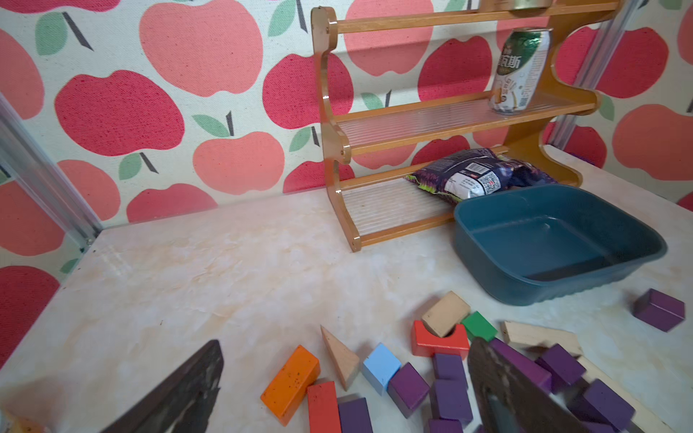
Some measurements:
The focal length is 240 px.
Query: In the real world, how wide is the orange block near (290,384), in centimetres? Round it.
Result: 4 cm
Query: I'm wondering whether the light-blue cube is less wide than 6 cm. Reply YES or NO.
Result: YES
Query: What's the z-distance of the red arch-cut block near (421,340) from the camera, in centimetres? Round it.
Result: 27 cm
